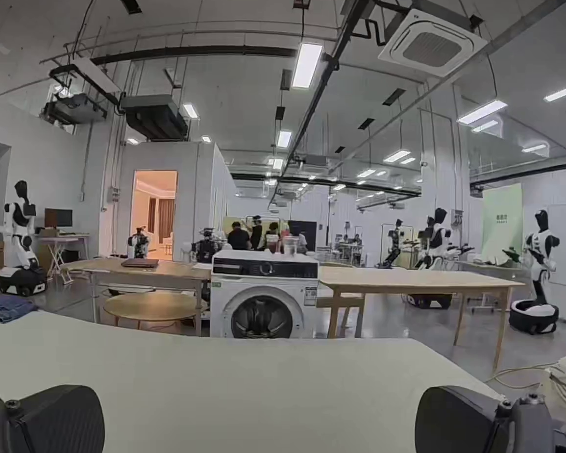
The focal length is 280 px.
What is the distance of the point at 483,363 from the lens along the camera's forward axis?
5.986 ft

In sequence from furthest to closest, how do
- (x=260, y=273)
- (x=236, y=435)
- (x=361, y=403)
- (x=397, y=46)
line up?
(x=397, y=46)
(x=260, y=273)
(x=361, y=403)
(x=236, y=435)

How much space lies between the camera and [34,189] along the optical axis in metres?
3.789

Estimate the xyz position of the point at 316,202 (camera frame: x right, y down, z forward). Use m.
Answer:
(0.961, -0.688, 7.978)

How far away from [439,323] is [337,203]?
17.069ft

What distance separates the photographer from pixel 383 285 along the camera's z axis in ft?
4.938

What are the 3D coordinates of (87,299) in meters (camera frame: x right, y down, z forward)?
(-2.550, 0.915, 2.961)

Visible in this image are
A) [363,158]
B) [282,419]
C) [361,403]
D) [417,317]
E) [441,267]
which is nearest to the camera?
[282,419]

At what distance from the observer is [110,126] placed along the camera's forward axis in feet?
17.377

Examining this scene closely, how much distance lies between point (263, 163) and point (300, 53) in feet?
16.047

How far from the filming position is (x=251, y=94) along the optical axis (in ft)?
23.770

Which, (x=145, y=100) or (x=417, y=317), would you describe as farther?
(x=145, y=100)

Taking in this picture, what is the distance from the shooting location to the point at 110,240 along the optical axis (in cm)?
562.1

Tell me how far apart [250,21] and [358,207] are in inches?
218.25

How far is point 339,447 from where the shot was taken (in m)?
0.422

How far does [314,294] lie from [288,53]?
3613 millimetres

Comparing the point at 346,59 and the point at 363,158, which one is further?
the point at 363,158

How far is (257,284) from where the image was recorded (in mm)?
1444

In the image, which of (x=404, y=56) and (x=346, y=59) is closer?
(x=404, y=56)

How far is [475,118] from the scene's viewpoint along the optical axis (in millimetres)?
4231

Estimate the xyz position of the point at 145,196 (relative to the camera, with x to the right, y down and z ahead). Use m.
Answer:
(-3.387, -0.790, 6.329)

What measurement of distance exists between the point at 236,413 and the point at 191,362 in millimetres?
299

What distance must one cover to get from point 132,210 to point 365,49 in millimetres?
6479
